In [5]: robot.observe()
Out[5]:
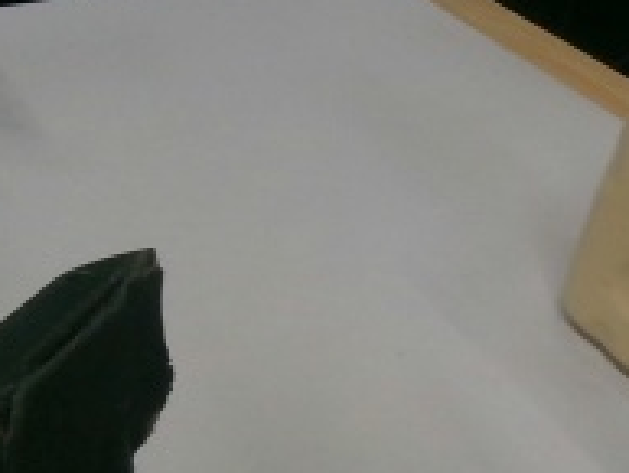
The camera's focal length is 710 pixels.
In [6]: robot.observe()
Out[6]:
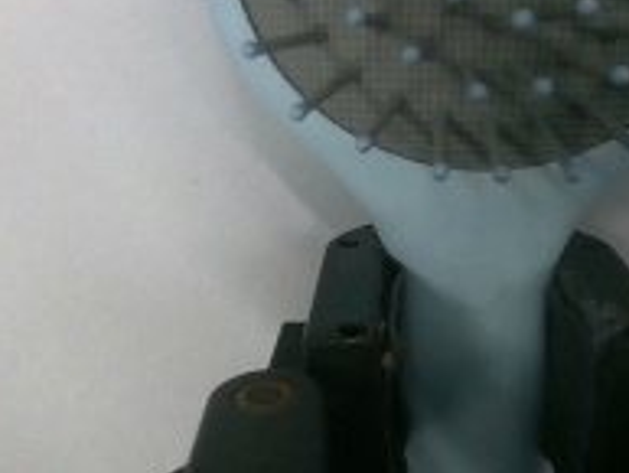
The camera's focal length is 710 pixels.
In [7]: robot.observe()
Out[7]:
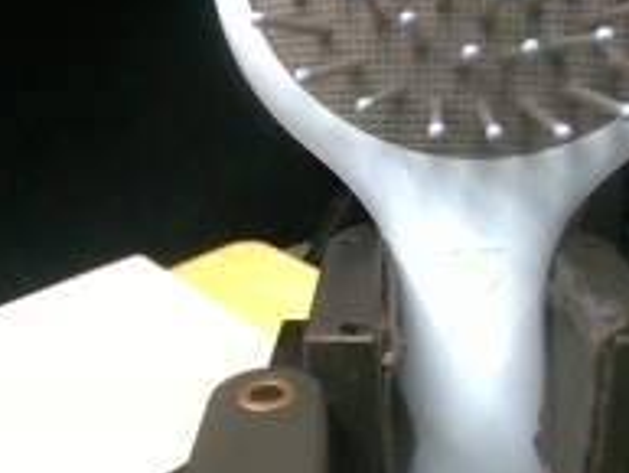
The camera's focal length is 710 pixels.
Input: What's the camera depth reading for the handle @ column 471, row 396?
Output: 8.9 cm
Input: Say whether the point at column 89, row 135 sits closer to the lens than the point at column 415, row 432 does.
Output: No
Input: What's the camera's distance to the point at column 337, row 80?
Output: 8.7 cm
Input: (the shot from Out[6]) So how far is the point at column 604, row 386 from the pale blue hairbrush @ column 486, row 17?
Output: 3.9 cm
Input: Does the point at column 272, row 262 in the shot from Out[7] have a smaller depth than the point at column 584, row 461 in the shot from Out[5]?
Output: No
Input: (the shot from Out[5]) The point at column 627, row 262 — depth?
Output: 27.5 cm
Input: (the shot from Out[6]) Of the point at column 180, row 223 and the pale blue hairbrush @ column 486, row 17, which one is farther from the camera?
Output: The point at column 180, row 223
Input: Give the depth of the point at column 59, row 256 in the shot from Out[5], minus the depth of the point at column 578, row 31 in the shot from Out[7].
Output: 25.8 cm
